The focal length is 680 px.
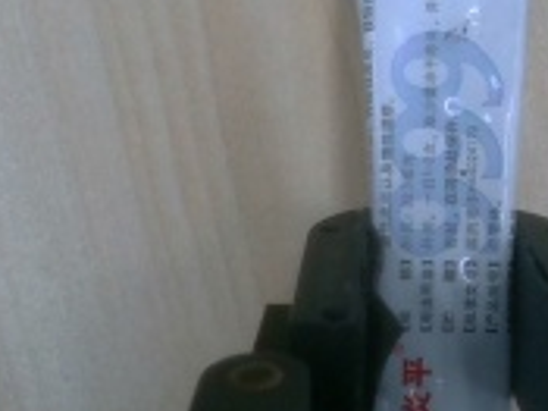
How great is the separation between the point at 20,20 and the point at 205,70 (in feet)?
0.102

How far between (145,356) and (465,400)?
63 mm

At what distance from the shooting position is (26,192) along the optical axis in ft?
0.403

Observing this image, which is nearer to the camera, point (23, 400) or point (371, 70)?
point (371, 70)

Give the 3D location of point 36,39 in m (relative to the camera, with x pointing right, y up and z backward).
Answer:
(-0.039, 0.027, -0.119)

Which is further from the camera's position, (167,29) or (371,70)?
(167,29)

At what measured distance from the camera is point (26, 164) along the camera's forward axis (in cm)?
12.2

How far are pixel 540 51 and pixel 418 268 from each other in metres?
0.053

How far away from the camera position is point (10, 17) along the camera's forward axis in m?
0.119

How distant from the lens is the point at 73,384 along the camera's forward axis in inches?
4.97

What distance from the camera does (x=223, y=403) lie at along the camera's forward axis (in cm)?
6.4

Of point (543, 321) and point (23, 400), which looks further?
point (23, 400)

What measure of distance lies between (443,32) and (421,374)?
4.1cm

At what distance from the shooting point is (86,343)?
12.5 centimetres

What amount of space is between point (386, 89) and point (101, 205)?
0.061 m

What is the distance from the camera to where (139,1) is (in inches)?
4.60

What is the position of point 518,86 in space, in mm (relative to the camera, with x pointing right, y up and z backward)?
(29, 14, -79)

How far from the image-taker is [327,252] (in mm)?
85

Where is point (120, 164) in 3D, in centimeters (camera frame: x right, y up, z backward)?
(-2.5, 0.7, -12.0)

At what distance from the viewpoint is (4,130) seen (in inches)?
4.80
